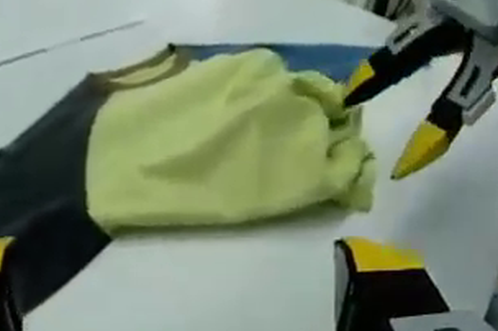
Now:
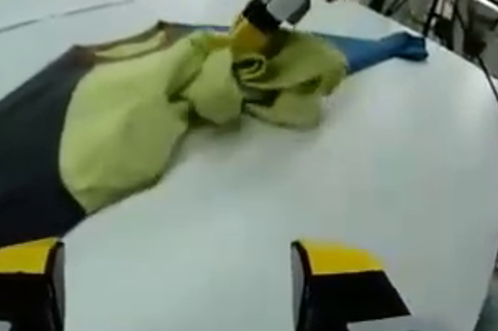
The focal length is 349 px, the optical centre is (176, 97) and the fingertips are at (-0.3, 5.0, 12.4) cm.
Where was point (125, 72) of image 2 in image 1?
[143, 99]
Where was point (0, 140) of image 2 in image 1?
[26, 174]
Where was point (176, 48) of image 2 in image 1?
[190, 71]
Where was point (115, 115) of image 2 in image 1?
[137, 143]
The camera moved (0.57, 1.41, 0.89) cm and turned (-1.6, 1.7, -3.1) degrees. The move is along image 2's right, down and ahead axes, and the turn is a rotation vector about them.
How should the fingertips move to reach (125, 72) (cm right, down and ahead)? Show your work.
Same point in image 1: (143, 99)
Lens distortion: small
Without the rotation = (143, 99) rotated by (1.6, -1.7, 3.1) degrees = (133, 87)
Shift in y = 87 − 72 = 15 px
Pixels from centre = 87 − 97 = -10 px
Depth = (focal length × move down − pixels from centre × move ahead) / shift = (349 × 1.41 − (-10) × 0.89) / 15 = (492.09 − (-8.9)) / 15 = 500.99 / 15 = 33.4 cm
Right of the camera = (x − centre x) × depth / focal length = (125 − 176) × 33.4 / 349 = -4.9 cm
Down from the camera = (y − centre y) × depth / focal length = (72 − 97) × 33.4 / 349 = -2.4 cm
Offset = (right, down, depth) − fingertips = (-4.9, -2.4, 33.4) − (-0.3, 5.0, 12.4) = (-4.6, -7.4, 21.0) cm
If I closed now, would that point be between the fingertips? no
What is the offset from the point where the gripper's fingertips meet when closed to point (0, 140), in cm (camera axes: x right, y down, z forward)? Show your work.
Same point in image 1: (26, 174)
Lens distortion: too large to triangulate
Depth by eye ≈ 25.5 cm
Right of the camera ≈ -14.2 cm
Down from the camera ≈ 3.4 cm
Offset = (right, down, depth) − fingertips = (-14.2, 3.4, 25.5) − (-0.3, 5.0, 12.4) = (-13.9, -1.6, 13.1) cm
If I closed now, would that point be between the fingertips? no
